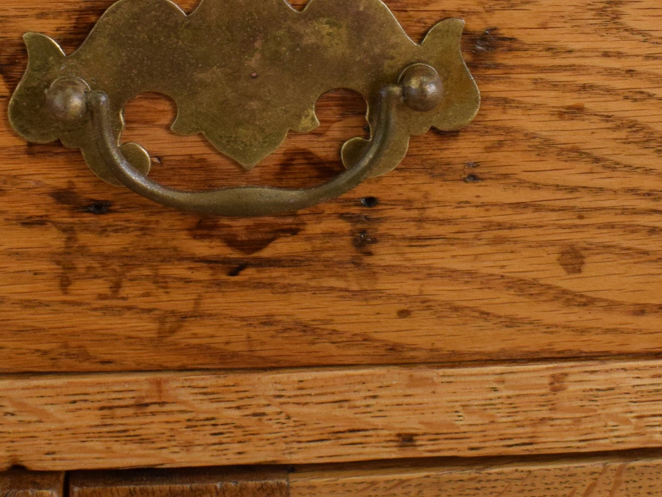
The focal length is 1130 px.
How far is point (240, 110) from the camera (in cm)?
25.2
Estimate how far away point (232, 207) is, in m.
0.25
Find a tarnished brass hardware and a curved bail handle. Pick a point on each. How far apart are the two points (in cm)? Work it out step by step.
Tarnished brass hardware: at (245, 73), depth ≈ 25.0 cm
Curved bail handle: at (245, 194), depth ≈ 25.1 cm
Offset across the image ≈ 2.7 cm
Depth offset = 25.1 - 25.0 = 0.1 cm
Distance = √(offset across the image² + depth offset²) = √(2.7² + 0.1²) = 2.7 cm
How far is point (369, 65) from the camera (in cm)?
25.2
